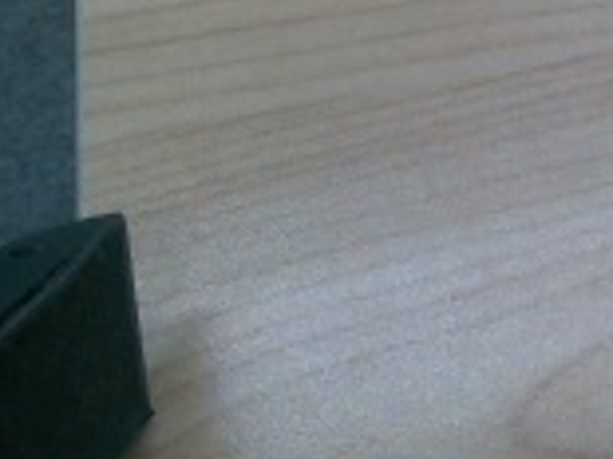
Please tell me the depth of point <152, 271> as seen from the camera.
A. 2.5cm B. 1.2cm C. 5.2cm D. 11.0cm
D. 11.0cm
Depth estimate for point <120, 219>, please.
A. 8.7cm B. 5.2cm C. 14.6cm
A. 8.7cm
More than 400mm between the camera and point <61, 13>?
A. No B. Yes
B. Yes
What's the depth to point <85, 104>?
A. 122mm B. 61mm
A. 122mm
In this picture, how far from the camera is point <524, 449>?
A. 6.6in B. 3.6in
B. 3.6in
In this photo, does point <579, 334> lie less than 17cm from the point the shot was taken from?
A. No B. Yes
B. Yes
